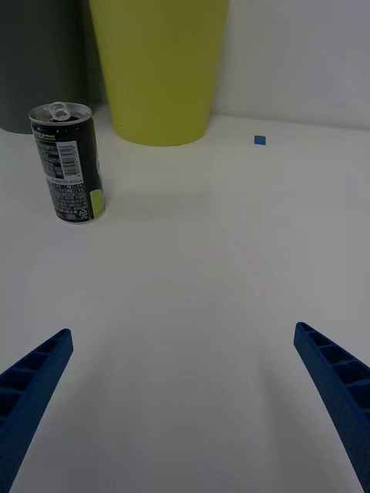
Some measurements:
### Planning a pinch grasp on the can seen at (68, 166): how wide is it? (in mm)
50

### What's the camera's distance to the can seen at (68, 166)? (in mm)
265

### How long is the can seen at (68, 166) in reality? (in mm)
112

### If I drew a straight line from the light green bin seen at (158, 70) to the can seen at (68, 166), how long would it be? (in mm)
211

